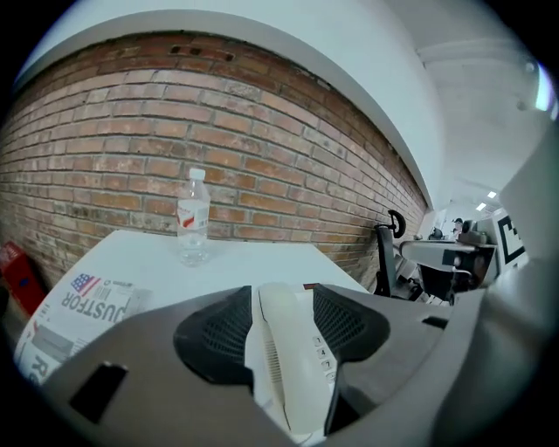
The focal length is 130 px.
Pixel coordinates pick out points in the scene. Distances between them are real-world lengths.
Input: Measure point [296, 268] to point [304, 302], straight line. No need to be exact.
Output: 214 mm
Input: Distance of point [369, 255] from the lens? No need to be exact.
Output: 979 mm
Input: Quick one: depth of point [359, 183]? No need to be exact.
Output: 634 mm
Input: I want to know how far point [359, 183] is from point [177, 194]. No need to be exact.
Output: 806 mm
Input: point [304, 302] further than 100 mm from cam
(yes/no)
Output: yes
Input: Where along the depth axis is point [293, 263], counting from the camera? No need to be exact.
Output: 434 mm
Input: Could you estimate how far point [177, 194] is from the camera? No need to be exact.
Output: 345 mm
